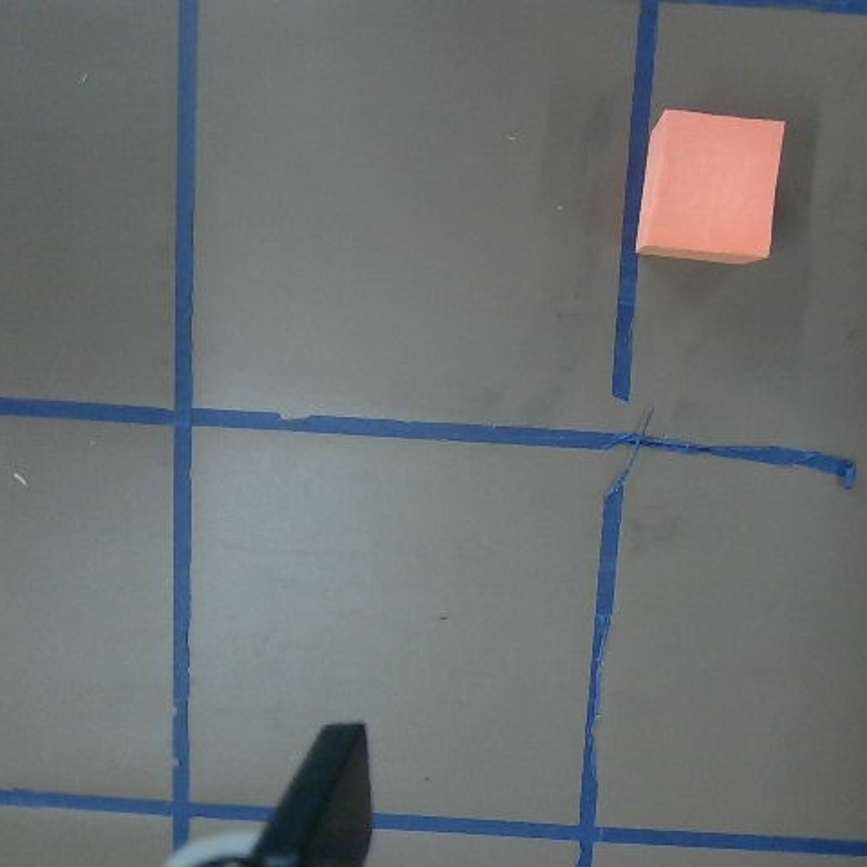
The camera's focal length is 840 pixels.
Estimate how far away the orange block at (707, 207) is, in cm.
38.5
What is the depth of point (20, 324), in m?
0.462
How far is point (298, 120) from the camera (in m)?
0.447
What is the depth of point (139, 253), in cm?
45.7
